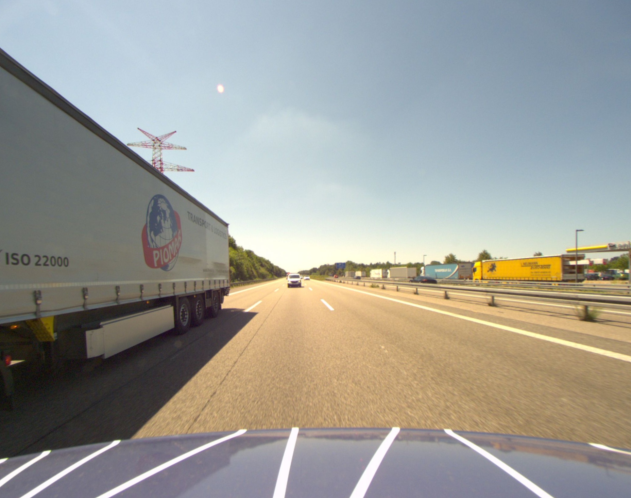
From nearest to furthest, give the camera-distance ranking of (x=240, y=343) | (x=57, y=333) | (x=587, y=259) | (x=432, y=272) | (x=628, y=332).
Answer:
(x=57, y=333)
(x=240, y=343)
(x=628, y=332)
(x=587, y=259)
(x=432, y=272)

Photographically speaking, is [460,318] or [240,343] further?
[460,318]

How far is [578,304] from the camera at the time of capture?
871cm

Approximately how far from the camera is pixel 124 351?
16.2ft

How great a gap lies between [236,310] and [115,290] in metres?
9.93

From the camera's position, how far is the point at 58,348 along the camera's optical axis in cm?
386

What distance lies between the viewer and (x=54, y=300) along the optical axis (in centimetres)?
345

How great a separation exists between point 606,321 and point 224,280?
12.9m

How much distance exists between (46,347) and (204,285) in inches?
228

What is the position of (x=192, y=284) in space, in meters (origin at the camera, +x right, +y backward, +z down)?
(-3.69, -8.55, 1.06)

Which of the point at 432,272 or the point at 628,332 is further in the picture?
the point at 432,272

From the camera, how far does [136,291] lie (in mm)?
5402

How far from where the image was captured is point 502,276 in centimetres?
4424

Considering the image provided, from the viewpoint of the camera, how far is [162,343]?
286 inches

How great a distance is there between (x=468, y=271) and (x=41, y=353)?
6133cm

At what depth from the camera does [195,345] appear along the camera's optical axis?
690 cm

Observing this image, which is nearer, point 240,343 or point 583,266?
point 240,343

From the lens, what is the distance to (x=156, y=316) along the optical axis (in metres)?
6.28

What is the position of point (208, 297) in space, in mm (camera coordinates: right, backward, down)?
(-3947, -10463, 1770)

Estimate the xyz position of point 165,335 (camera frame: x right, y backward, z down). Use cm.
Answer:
(-353, -655, 201)

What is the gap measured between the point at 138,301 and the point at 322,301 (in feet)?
42.4

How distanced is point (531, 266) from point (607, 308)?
36.9m

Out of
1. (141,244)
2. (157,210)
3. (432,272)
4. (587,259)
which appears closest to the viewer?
(141,244)
